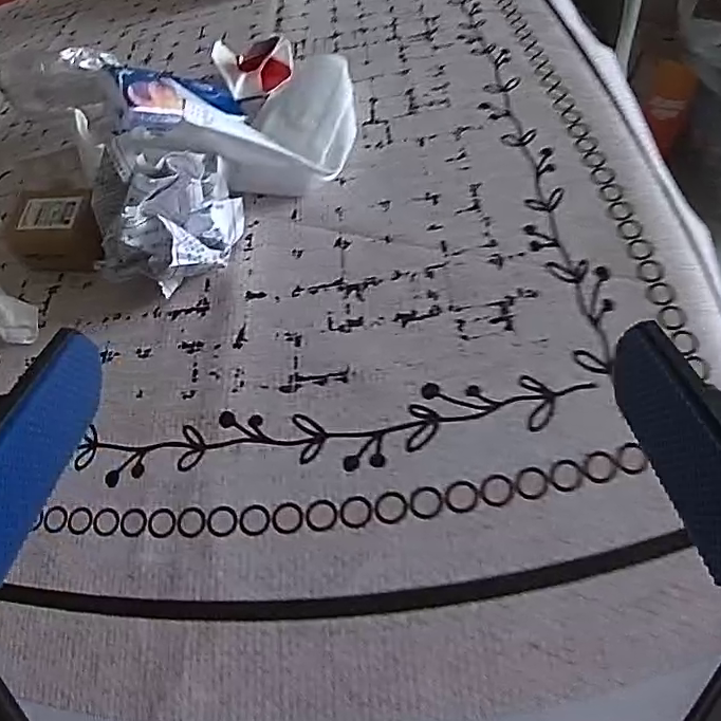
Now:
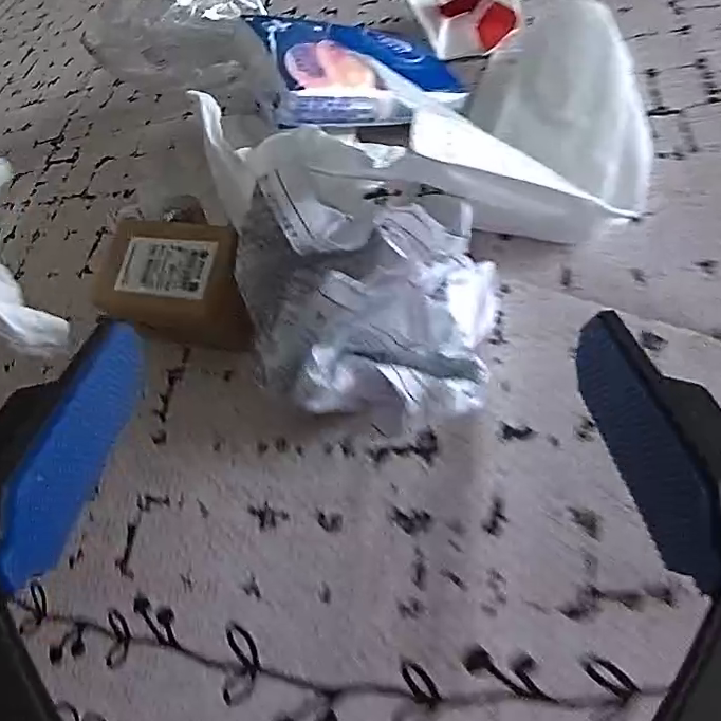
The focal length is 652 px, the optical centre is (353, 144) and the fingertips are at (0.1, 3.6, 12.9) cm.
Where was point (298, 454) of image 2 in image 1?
[127, 319]
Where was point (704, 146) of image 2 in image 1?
[398, 139]
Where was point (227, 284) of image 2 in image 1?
[87, 215]
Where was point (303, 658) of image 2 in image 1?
[124, 433]
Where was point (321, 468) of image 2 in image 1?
[140, 325]
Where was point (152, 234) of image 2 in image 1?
[42, 196]
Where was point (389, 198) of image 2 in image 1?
[174, 150]
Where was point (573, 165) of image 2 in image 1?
[303, 150]
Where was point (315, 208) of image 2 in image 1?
[135, 156]
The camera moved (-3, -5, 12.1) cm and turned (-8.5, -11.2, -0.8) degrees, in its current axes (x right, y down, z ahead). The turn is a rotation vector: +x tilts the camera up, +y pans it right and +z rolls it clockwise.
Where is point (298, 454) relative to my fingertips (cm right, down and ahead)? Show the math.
In image 1: (127, 319)
Lens distortion: noticeable, but triangulation still works here
With the camera's turn undone = (127, 319) rotated by (8.5, 11.2, 0.8) degrees = (265, 211)
Disparity in y = 211 - 454 = -243 px
Pixels from centre = 211 - 144 = 67 px
Depth = (focal length * move down - pixels from centre * move ahead) / disparity = (652 * (-5) - 67 * 12.1) / (-243) = (-3260 - 810.7) / (-243) = -4070.7 / (-243) = 16.8 cm
Right of the camera: about -1.5 cm
Down from the camera: about 8.7 cm
Offset = (right, down, depth) - fingertips = (-1.5, 8.7, 16.8) - (0.1, 3.6, 12.9) = (-1.6, 5.1, 3.9) cm
If I closed now, would that point be between the fingertips? no
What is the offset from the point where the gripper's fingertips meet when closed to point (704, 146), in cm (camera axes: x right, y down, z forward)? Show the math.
In image 1: (398, 139)
Lens distortion: too large to triangulate
Depth by eye: about 19.2 cm
Right of the camera: about 11.5 cm
Down from the camera: about 0.1 cm
Offset = (right, down, depth) - fingertips = (11.5, 0.1, 19.2) - (0.1, 3.6, 12.9) = (11.4, -3.5, 6.3) cm
If I closed now, would that point be between the fingertips? no
